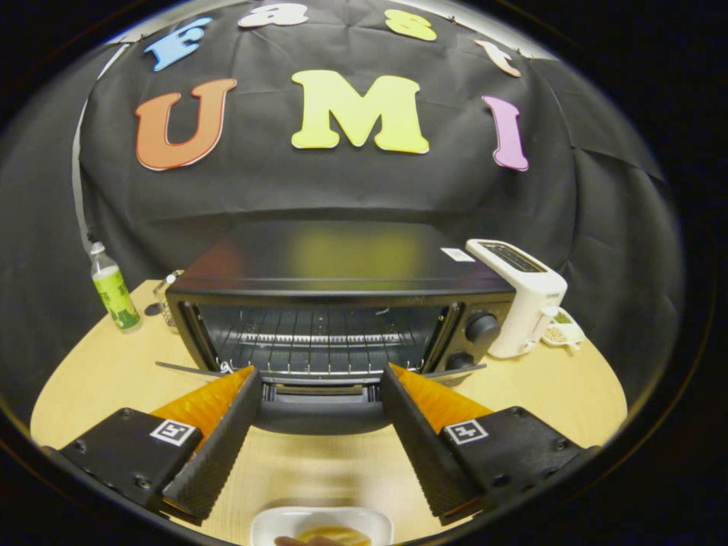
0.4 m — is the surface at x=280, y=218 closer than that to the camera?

No.

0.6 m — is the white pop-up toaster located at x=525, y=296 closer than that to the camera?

Yes.

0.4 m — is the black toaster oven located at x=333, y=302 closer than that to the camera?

Yes.

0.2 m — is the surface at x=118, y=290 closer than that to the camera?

No.

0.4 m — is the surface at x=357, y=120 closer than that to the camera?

No.

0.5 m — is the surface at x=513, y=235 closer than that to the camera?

No.

